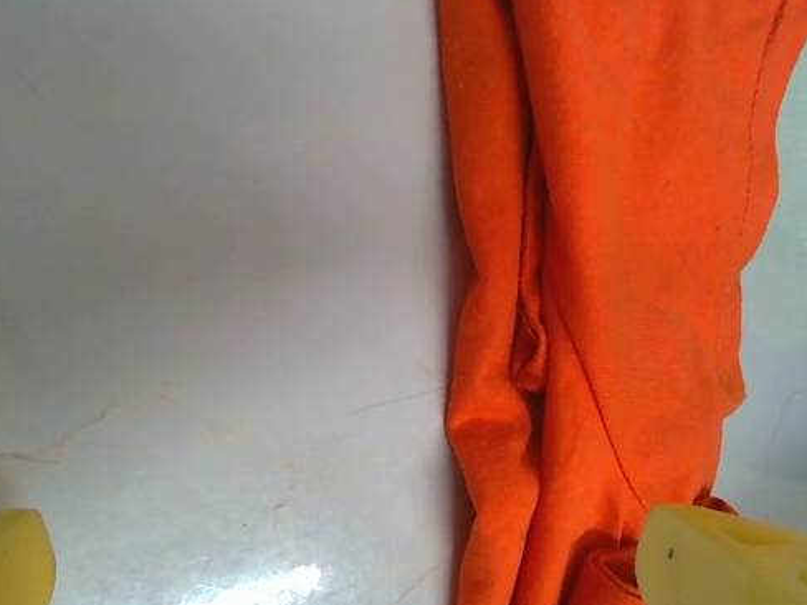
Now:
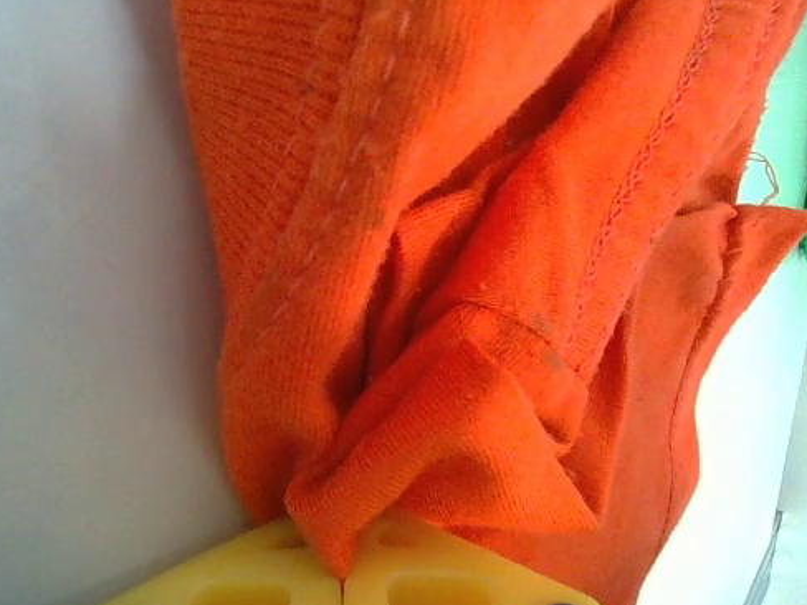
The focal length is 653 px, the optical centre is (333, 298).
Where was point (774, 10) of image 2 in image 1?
[767, 41]
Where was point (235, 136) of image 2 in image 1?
[469, 82]
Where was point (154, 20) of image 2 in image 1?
[436, 38]
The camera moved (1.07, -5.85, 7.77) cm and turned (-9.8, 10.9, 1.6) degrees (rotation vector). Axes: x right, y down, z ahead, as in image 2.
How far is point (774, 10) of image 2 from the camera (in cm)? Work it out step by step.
Match in image 1: (767, 41)
Lens distortion: small
Corrected for the turn = (767, 41) rotated by (9.8, -10.9, -1.6) degrees = (625, -74)
Shift in x = 625 - 774 = -149 px
Pixels from centre = 625 - 333 = 292 px
Depth = (focal length * move right - pixels from centre * move ahead) / shift = (653 * 1.07 - 292 * 7.77) / (-149) = (698.71 - 2268.84) / (-149) = -1570.13 / (-149) = 10.5 cm
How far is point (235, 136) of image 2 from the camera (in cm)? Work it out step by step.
Match in image 1: (469, 82)
Lens distortion: small
Corrected for the turn = (469, 82) rotated by (9.8, -10.9, -1.6) degrees = (340, -47)
Shift in y = -47 - 136 = -183 px
Pixels from centre = -47 - 298 = -345 px
Depth = (focal length * move down - pixels from centre * move ahead) / shift = (653 * (-5.85) - (-345) * 7.77) / (-183) = (-3820.05 - (-2680.65)) / (-183) = -1139.4 / (-183) = 6.2 cm
